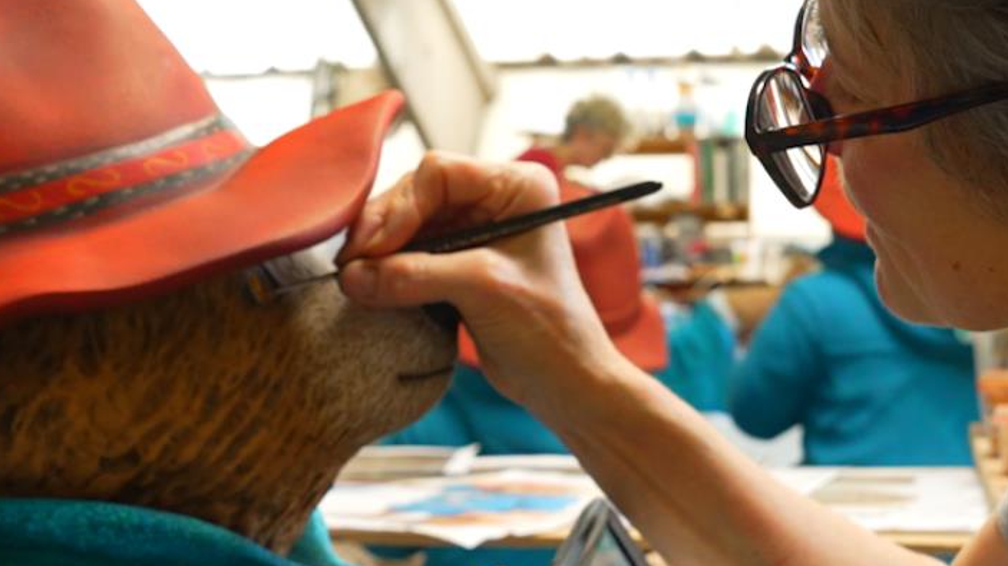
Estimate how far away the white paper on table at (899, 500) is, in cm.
286.3
